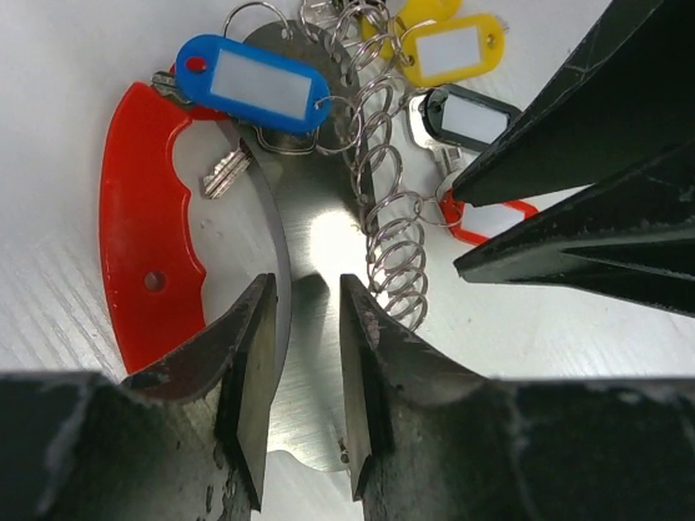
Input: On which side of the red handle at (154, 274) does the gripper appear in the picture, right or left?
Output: right
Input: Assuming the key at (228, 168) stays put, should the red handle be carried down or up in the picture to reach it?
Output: up
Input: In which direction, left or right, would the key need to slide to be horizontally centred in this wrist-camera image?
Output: right
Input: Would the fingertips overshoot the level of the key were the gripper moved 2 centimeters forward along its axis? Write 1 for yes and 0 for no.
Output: 0
